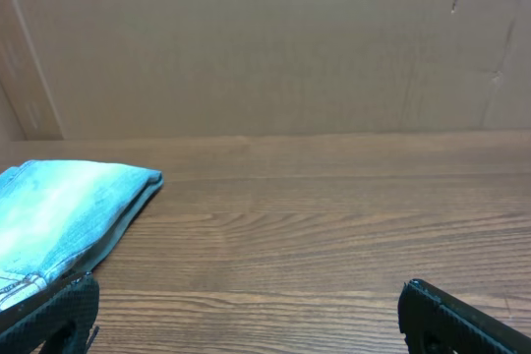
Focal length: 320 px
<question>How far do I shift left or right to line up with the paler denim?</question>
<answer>It's 223 mm to the left.</answer>
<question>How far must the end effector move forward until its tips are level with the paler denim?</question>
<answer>205 mm ahead.</answer>
